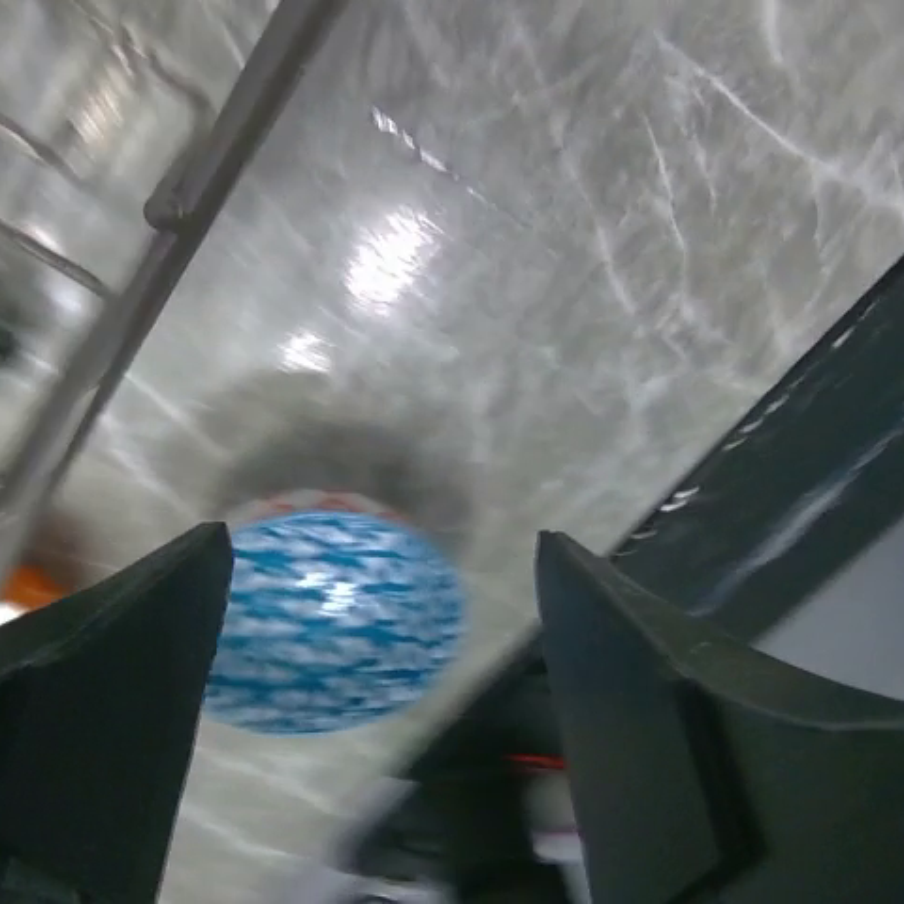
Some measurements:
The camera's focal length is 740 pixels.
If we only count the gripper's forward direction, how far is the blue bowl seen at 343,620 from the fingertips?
6.2 centimetres.
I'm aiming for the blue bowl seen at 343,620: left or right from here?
Left.
